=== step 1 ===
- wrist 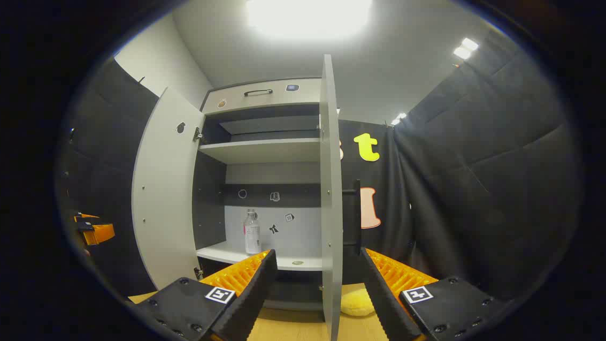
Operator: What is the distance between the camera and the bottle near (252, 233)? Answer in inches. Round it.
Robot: 23 inches.
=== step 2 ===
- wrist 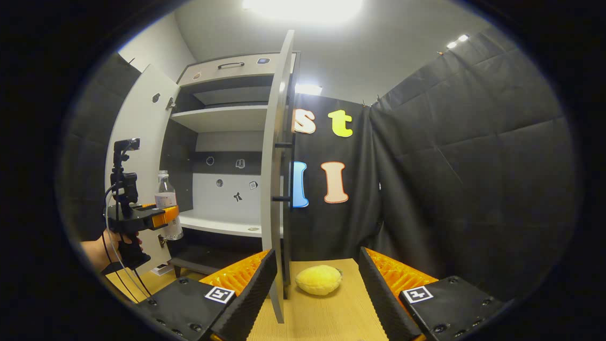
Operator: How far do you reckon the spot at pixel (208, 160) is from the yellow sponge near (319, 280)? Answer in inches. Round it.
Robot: 33 inches.
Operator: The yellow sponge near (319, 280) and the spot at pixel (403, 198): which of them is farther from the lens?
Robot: The spot at pixel (403, 198).
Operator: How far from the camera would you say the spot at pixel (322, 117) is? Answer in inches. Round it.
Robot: 46 inches.
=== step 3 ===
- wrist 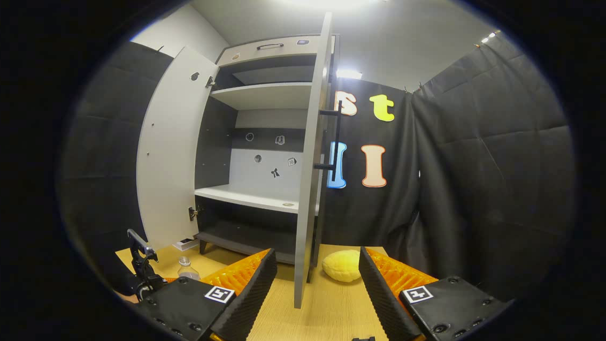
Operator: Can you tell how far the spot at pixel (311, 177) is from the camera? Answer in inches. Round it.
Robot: 10 inches.
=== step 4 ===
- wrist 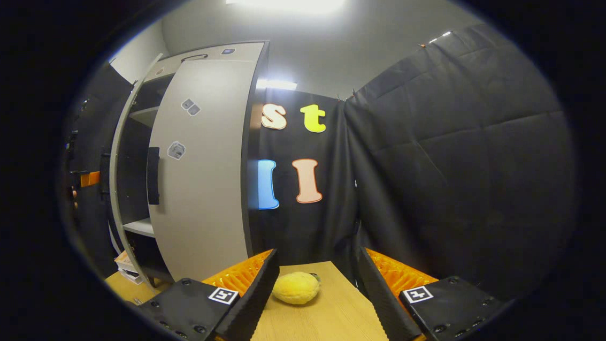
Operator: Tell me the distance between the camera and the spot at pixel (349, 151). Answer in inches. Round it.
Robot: 44 inches.
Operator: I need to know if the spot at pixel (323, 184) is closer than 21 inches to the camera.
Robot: No.
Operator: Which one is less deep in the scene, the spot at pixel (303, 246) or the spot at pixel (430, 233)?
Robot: The spot at pixel (430, 233).
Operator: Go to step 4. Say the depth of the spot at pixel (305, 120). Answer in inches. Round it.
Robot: 44 inches.
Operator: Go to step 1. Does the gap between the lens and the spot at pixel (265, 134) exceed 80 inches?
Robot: No.
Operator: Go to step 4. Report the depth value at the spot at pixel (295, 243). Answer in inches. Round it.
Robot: 38 inches.
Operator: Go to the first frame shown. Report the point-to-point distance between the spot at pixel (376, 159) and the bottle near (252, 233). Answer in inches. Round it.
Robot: 39 inches.
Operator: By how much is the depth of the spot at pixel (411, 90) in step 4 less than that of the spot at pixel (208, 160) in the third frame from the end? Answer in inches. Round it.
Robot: 7 inches.
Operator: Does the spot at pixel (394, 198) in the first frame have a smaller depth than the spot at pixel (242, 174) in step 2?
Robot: No.
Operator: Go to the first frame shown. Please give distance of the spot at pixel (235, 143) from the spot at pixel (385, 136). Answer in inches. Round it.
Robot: 44 inches.
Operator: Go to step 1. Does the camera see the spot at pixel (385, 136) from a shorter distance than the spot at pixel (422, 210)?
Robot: No.
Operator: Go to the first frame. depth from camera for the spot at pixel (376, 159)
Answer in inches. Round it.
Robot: 45 inches.
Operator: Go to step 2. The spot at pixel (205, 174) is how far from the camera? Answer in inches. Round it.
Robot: 31 inches.
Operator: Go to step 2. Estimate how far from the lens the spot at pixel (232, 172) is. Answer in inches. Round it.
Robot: 32 inches.
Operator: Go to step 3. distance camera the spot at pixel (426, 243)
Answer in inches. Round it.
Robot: 29 inches.
